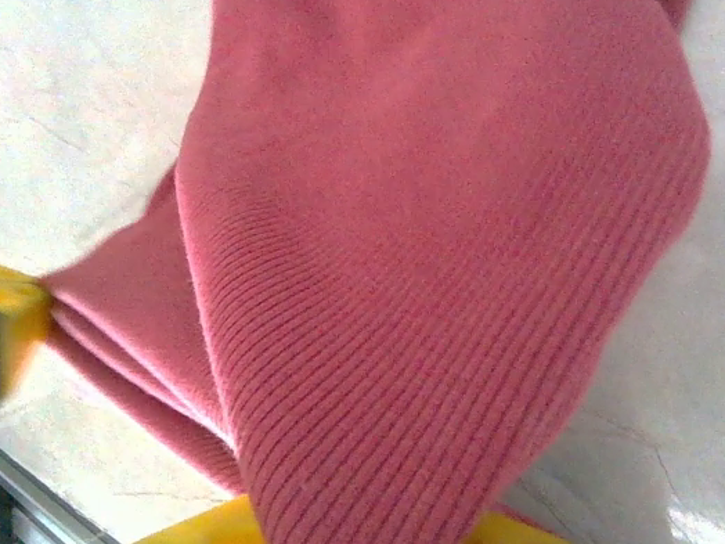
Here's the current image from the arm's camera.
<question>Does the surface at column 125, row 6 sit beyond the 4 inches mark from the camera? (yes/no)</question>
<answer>Yes.</answer>
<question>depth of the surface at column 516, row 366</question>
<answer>4 inches.</answer>
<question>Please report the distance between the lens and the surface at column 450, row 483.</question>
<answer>3 inches.</answer>
